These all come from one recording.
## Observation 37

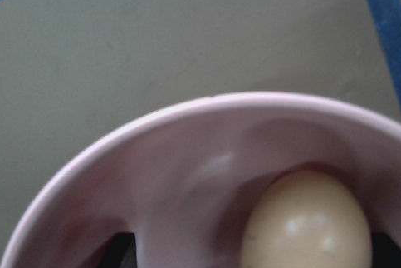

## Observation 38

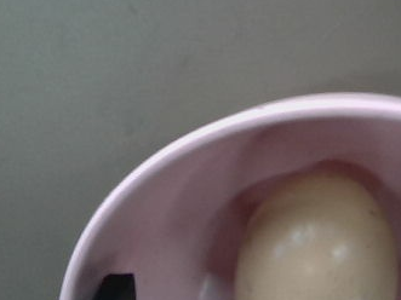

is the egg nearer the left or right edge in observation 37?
right
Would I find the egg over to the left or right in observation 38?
right
